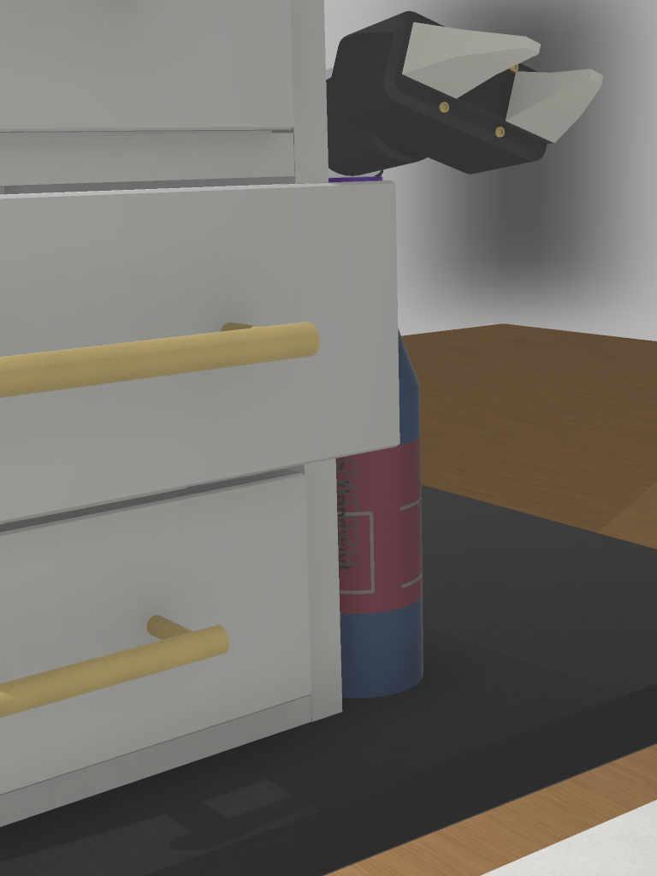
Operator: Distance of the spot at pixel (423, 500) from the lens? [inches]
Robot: Roughly 37.8 in.
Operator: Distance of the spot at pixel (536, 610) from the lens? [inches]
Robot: Roughly 28.3 in.
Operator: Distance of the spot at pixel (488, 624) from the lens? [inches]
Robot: Roughly 27.5 in.
